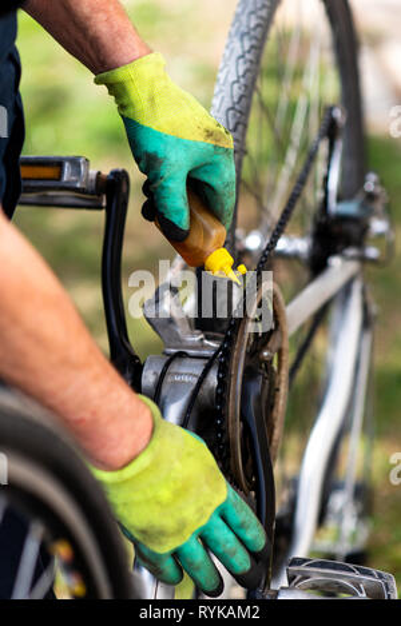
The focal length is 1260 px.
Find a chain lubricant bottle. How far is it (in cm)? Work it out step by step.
Position in the image: (206, 242)
Endpoints: (187, 188), (237, 282)
Apparent size = √((237 − 187)² + (282 − 188)²) = 106 px
Real size ≈ 9.8 cm
Distance from the camera = focal length × real size ÷ apparent size = 1260 × 9.8 ÷ 106 = 116.5 cm
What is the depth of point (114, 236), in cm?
123.4
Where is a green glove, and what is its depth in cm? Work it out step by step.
Position in the image: (185, 513)
Endpoints: (142, 398), (249, 587)
Apparent size = √((249 − 142)² + (587 − 398)²) = 217 px
Real size ≈ 17.4 cm
Distance from the camera = focal length × real size ÷ apparent size = 1260 × 17.4 ÷ 217 = 101.0 cm
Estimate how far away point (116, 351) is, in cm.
119.5
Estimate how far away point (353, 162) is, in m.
1.916
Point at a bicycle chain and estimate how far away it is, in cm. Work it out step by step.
Position in the image: (257, 278)
Endpoints: (217, 459), (329, 107)
Apparent size = √((329 − 217)² + (459 − 107)²) = 369 px
Real size ≈ 34.6 cm
Distance from the camera = focal length × real size ÷ apparent size = 1260 × 34.6 ÷ 369 = 118.1 cm
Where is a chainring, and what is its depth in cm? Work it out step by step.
Position in the image: (272, 386)
Endpoints: (245, 493), (269, 282)
Apparent size = √((269 − 245)² + (493 − 282)²) = 212 px
Real size ≈ 19.8 cm
Distance from the camera = focal length × real size ÷ apparent size = 1260 × 19.8 ÷ 212 = 117.7 cm
